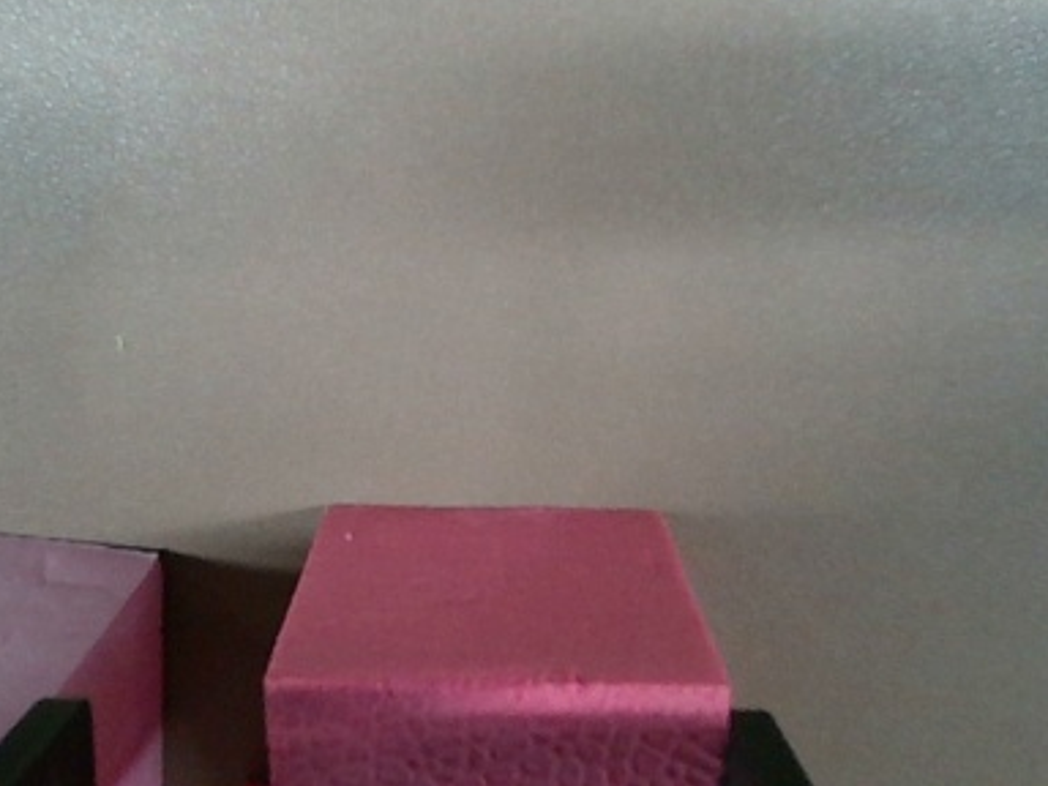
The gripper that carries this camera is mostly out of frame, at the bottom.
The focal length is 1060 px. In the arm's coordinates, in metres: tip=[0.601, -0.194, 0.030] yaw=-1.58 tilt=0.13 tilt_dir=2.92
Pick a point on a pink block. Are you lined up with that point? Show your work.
Pink block: pixel (498, 749)
Where the gripper would land: (406, 763)
Gap right in the picture ≈ 0.015 m
Gap up in the picture ≈ 0.017 m
Picture right, in the arm's axes = (cos(yaw), sin(yaw)) = (cos(-1.58), sin(-1.58)) = (-0.009, -1.000)
Picture up, in the arm's axes = (-sin(yaw), cos(yaw)) = (1.000, -0.009)
Move = gap right × picture right + gap up × picture up = 0.015 × (-0.009, -1.000) + 0.017 × (1.000, -0.009) = (0.017, -0.015) m
Goal = tip + move = (0.601, -0.194) + (0.017, -0.015) = (0.618, -0.209) m
Distance to move = √(0.017² + (-0.015)²) = 0.023 m
Lined up (within 0.02 m)? 0.023 ≥ 0.02, so no
